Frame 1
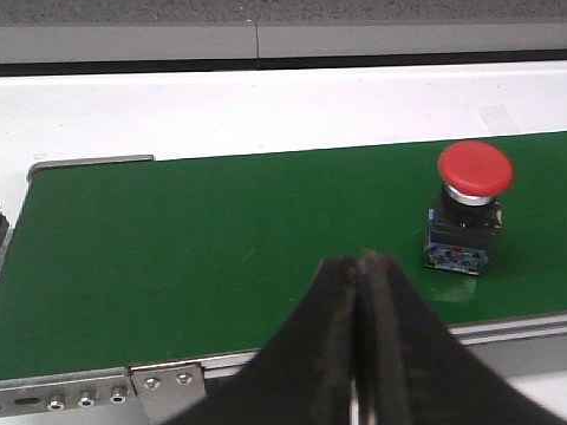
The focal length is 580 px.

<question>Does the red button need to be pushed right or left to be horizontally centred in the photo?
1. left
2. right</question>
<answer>1</answer>
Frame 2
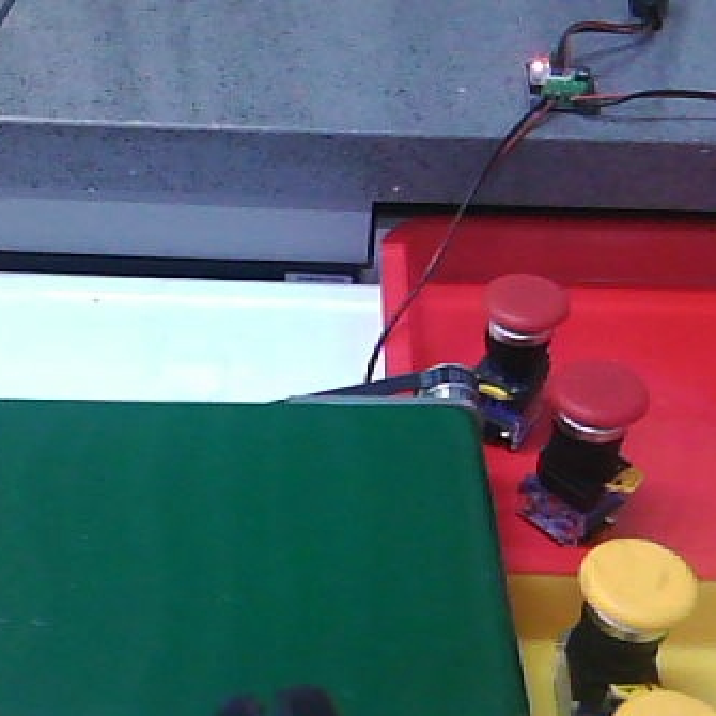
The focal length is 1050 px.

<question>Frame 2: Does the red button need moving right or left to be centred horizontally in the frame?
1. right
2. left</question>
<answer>2</answer>
